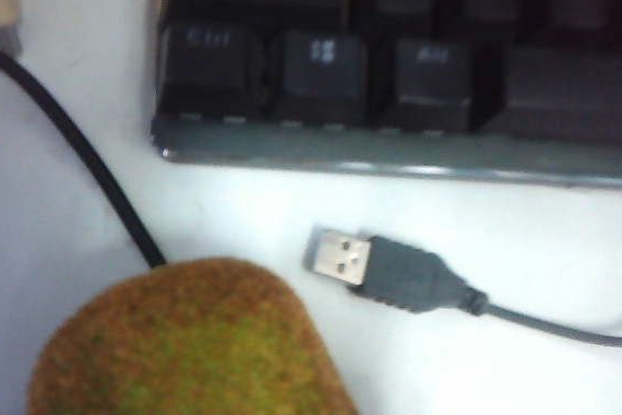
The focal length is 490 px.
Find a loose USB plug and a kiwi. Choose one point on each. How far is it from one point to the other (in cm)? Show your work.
Loose USB plug: pixel (370, 268), depth ≈ 12.3 cm
Kiwi: pixel (196, 381), depth ≈ 7.8 cm
Offset in the image plane ≈ 3.8 cm
Depth offset = 12.3 - 7.8 = 4.5 cm
Total distance = √(offset in the image plane² + depth offset²) = √(3.8² + 4.5²) = 5.9 cm
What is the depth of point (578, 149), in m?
0.121
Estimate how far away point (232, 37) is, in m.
0.100
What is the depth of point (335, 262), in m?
0.124
